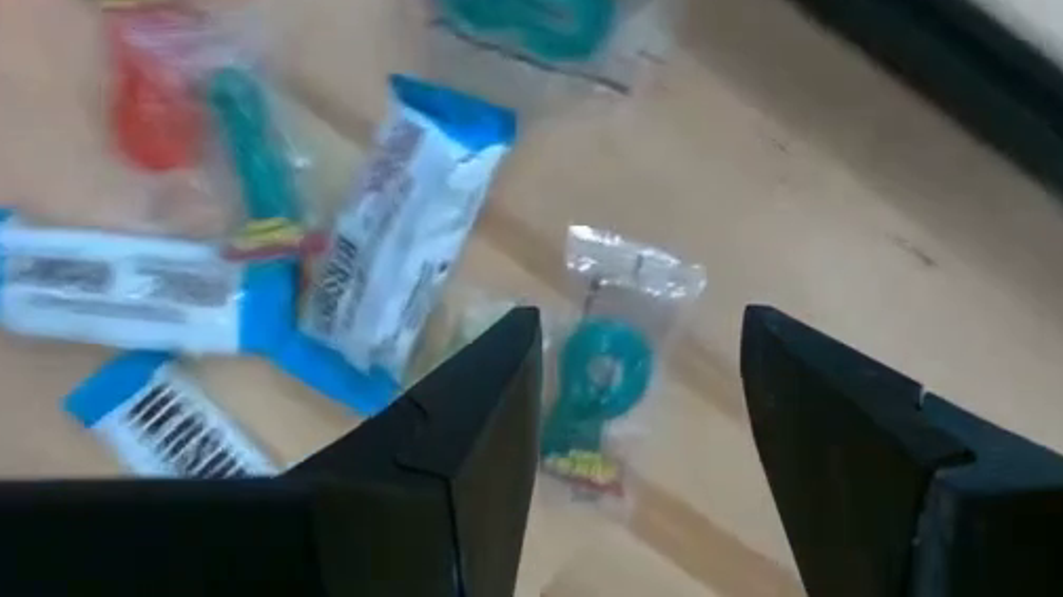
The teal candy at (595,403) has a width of 2.2 cm.
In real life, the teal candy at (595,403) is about 3.8 cm long.
